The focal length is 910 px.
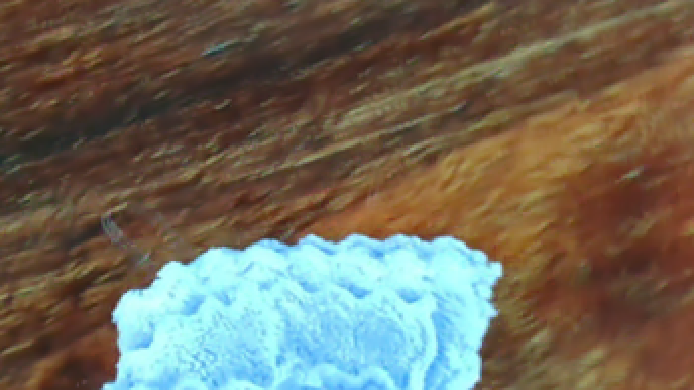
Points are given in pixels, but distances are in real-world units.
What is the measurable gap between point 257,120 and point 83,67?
57mm

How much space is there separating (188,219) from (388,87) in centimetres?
7.6

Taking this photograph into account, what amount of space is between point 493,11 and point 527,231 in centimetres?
7.0

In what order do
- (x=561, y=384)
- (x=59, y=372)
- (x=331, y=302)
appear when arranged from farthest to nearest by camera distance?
(x=561, y=384)
(x=59, y=372)
(x=331, y=302)

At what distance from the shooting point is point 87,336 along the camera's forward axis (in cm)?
27.8

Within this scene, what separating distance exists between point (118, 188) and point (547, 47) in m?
0.14

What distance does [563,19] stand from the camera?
0.30 meters

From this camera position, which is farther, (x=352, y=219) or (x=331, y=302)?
(x=352, y=219)

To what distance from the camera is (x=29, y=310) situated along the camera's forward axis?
10.87 inches

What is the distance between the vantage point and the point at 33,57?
0.28 meters

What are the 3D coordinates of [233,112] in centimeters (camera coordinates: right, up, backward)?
(-3.6, 2.6, -28.5)

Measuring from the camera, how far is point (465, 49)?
0.30 meters

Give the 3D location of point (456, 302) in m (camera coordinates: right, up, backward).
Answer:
(0.025, -0.025, -0.214)

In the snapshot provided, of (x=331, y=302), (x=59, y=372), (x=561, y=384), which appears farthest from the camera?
(x=561, y=384)

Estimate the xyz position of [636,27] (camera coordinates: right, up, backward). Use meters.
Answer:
(0.091, 0.053, -0.304)

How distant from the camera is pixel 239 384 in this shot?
179 mm

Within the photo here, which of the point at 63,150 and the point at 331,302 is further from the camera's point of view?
the point at 63,150

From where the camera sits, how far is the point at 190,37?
0.932ft

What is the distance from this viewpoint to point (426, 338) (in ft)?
0.66

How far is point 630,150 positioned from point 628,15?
4.3cm

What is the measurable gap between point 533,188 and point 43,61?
0.523ft

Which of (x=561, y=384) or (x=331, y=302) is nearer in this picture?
(x=331, y=302)

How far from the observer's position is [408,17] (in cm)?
29.4
